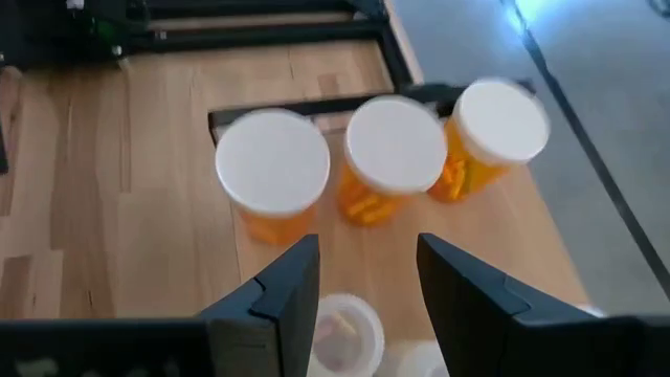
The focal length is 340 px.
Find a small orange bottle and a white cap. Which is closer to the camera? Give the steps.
Small orange bottle: pixel (496, 127), depth ≈ 15.6 cm
White cap: pixel (273, 155), depth ≈ 13.3 cm
Depths: 13.3 < 15.6
Answer: white cap
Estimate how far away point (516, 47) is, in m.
1.794
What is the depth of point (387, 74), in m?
0.435
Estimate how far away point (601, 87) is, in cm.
177.4
